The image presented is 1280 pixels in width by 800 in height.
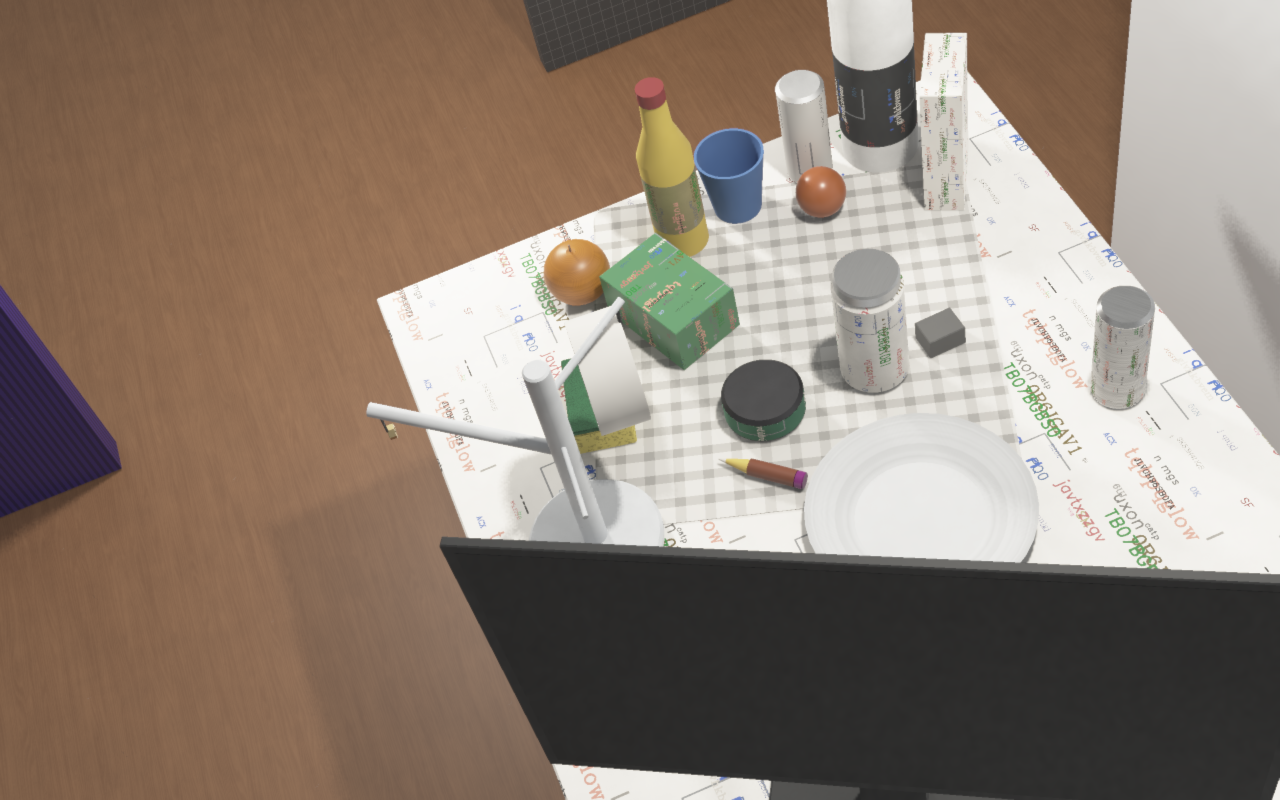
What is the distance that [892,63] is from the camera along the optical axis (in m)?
1.737

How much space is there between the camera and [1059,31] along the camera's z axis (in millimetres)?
2904

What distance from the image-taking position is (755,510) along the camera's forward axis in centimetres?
161.7

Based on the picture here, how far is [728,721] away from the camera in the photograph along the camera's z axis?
1.276 metres

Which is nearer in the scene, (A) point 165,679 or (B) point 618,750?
(B) point 618,750

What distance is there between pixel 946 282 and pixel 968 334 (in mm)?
75

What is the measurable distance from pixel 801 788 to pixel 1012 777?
0.216 metres

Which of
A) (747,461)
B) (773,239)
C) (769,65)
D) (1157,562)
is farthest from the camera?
(769,65)

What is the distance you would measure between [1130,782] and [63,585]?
181.8cm

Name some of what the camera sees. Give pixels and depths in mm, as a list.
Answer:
- plate (922, 493): 1591 mm
- box (671, 300): 1718 mm

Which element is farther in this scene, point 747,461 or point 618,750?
point 747,461

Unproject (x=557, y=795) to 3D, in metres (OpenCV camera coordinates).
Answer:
(-0.111, 0.532, 2.193)

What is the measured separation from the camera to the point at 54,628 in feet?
8.204

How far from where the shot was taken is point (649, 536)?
1.604 meters

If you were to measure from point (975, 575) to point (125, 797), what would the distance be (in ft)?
5.371

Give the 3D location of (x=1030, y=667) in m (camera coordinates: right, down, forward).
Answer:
(0.270, 0.185, 1.129)

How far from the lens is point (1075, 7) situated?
293.4 cm

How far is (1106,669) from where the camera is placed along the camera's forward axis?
1115 mm
